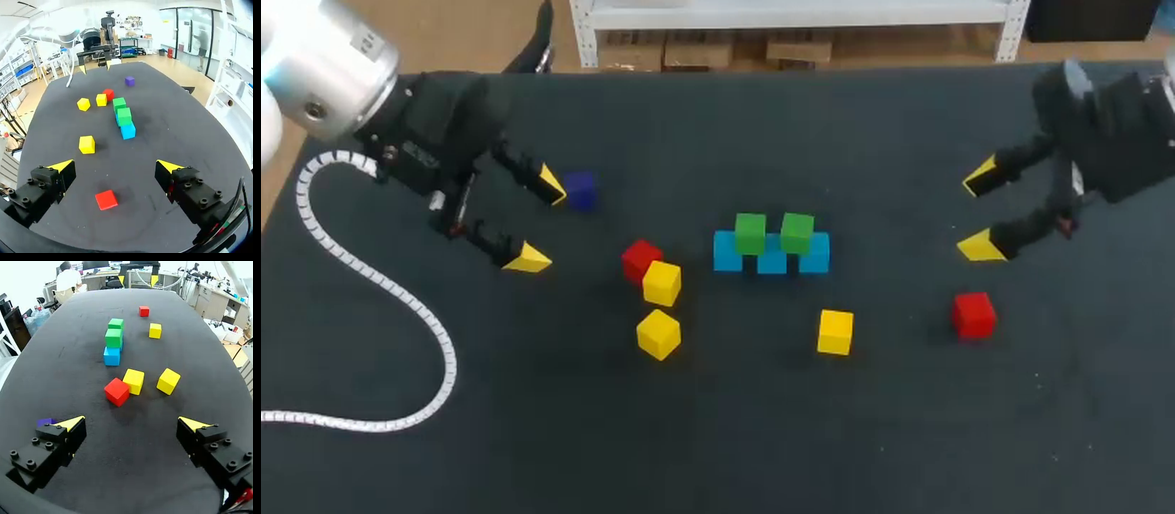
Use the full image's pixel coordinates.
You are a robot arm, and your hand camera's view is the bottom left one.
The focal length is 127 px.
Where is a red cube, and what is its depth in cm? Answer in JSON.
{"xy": [116, 391], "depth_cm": 19.5}
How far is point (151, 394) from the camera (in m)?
0.226
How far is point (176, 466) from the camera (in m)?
0.143
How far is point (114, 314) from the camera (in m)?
0.432
